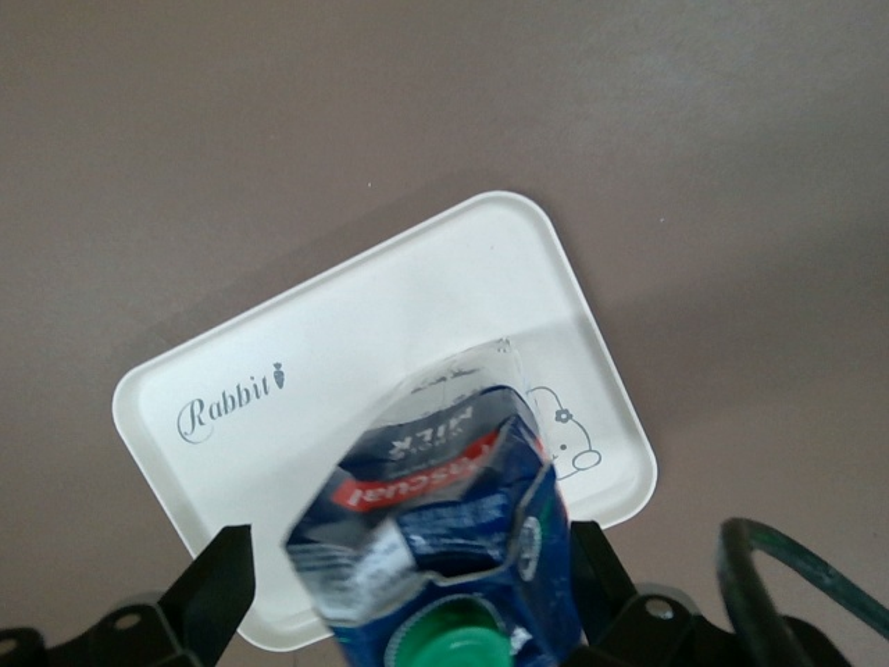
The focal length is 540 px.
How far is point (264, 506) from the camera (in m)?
0.351
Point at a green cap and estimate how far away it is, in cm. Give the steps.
Position in the image: (459, 632)
Opposite edges: (403, 632), (499, 632)
Apparent span = 499 - 403 = 96 px
Physical span ≈ 2.2 cm
Depth = focal length × physical span / apparent span = 540 × 2.2 / 96 = 12.4 cm
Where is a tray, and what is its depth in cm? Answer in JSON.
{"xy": [236, 423], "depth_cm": 34.3}
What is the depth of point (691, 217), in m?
0.309
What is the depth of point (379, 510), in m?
0.141
